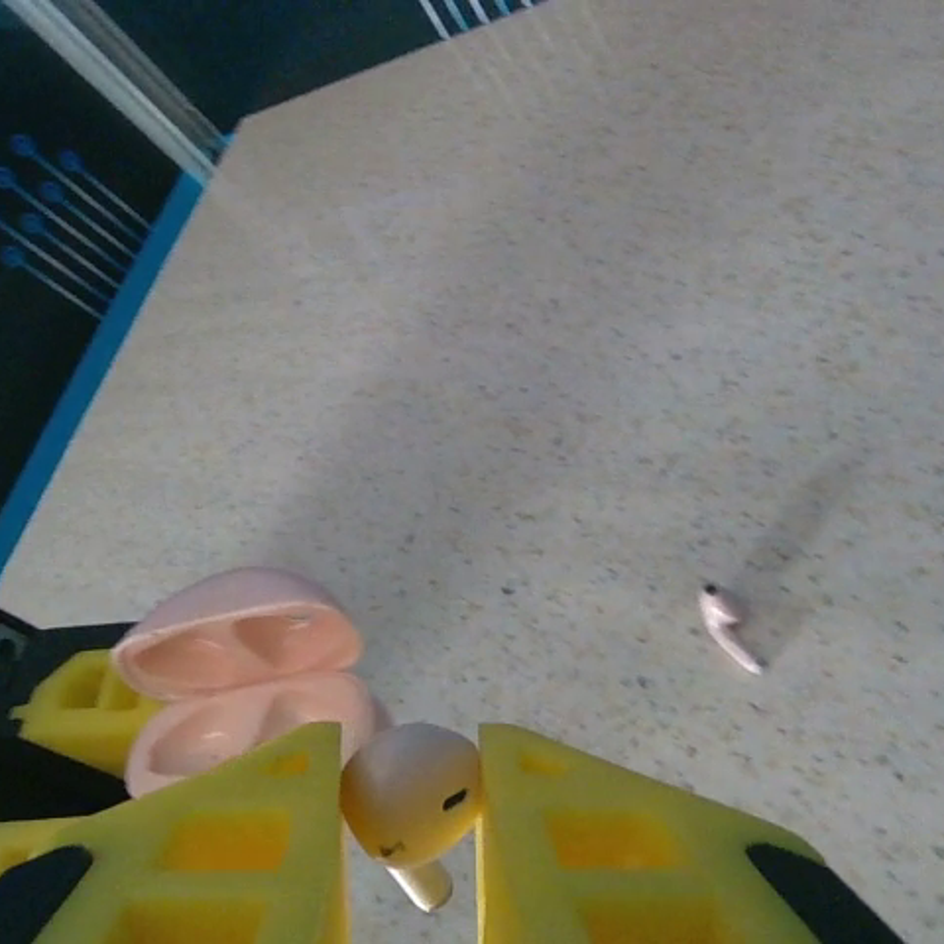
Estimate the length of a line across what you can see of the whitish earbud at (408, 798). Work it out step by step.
Actual span ≈ 1.6 cm
Edges: (385, 865), (434, 726)
Apparent span = √((434 - 385)² + (865 - 726)²) = 147 px
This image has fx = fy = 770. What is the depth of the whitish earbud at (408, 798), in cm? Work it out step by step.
Distance = focal length × actual span / apparent span = 770 × 1.6 / 147 = 8.4 cm
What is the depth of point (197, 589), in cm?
14.1
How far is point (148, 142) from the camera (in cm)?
78.4
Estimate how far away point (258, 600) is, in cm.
13.3
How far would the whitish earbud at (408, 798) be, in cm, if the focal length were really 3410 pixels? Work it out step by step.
Distance = focal length × actual span / apparent span = 3410 × 1.6 / 147 = 37.1 cm
